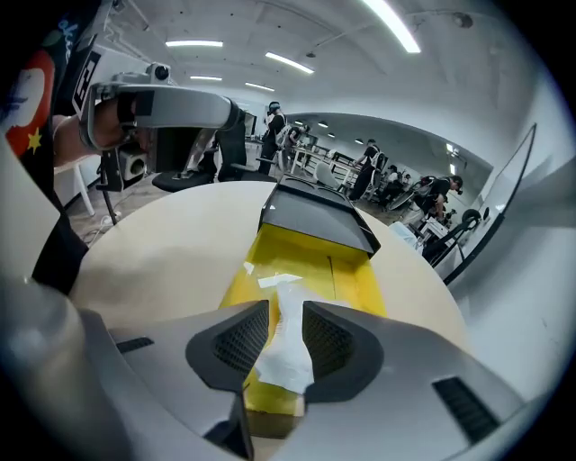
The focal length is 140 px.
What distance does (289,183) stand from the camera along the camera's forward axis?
1.066 feet

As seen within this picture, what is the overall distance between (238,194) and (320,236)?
0.281 metres

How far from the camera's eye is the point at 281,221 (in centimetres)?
22.0

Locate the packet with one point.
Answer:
(285, 351)

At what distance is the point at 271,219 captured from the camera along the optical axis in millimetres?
216

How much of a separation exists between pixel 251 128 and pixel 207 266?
9.221ft

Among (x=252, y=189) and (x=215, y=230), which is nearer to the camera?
(x=215, y=230)

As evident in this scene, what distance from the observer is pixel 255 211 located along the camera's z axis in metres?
0.338

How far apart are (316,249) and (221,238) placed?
7.04 inches

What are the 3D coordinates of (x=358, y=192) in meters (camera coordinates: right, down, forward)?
(1.761, -0.978, 3.031)

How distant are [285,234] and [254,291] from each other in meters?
0.110

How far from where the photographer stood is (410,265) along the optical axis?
0.343 m

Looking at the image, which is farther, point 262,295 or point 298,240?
point 298,240

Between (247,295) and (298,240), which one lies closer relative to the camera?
(247,295)

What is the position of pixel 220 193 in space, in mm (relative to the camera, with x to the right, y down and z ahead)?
(-194, -113, 363)

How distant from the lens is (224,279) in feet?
0.594

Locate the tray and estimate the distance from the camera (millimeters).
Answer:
(306, 257), 241 millimeters

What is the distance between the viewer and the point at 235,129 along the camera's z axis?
3.747 feet

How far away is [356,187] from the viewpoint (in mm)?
2995
